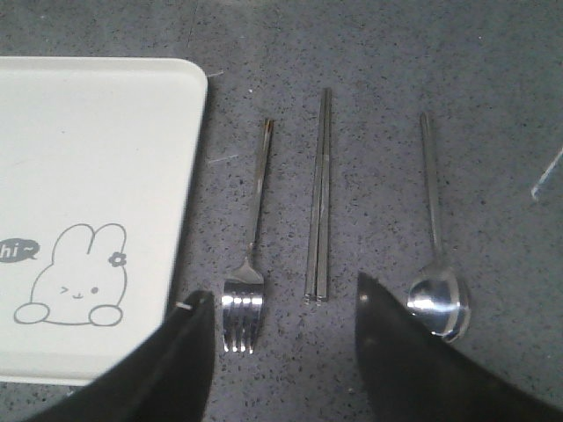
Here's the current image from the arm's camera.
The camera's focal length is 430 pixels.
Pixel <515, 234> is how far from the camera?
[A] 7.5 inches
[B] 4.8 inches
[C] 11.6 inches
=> [C]
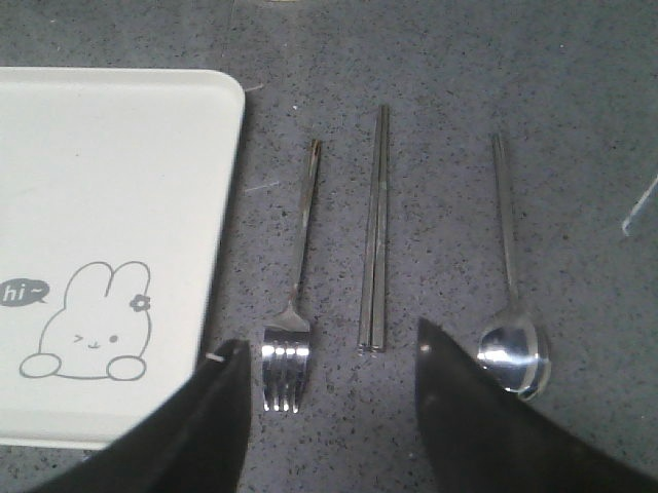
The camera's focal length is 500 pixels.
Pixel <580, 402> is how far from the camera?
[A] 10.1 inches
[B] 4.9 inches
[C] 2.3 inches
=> [A]
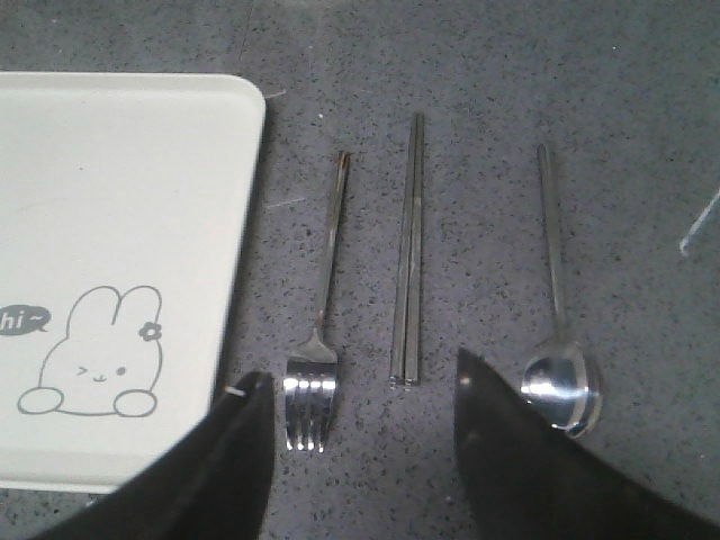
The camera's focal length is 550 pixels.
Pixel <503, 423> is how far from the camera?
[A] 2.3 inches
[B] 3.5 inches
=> [B]
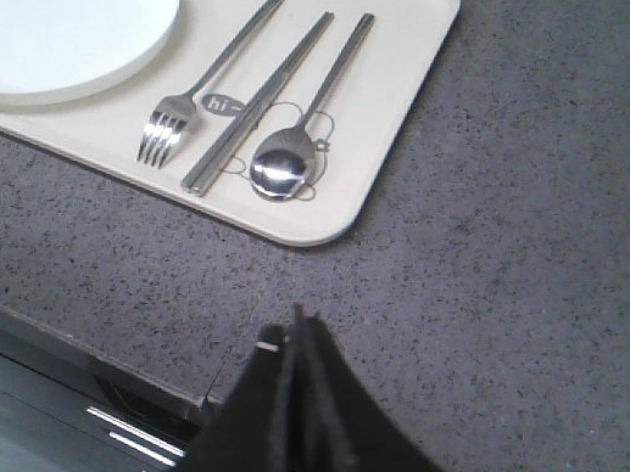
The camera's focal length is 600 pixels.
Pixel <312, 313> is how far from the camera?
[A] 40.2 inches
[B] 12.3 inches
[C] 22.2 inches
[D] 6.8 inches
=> [B]
